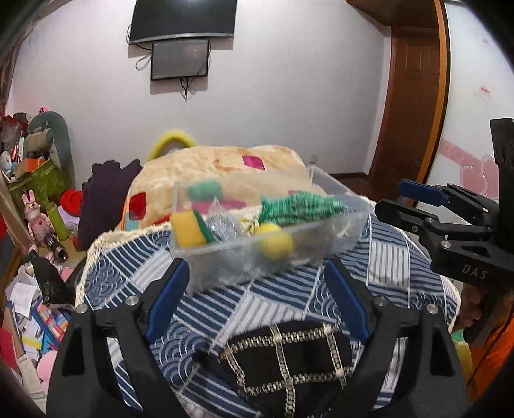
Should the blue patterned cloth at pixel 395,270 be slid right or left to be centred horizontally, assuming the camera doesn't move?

left

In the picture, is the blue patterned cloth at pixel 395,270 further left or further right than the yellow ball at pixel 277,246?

right

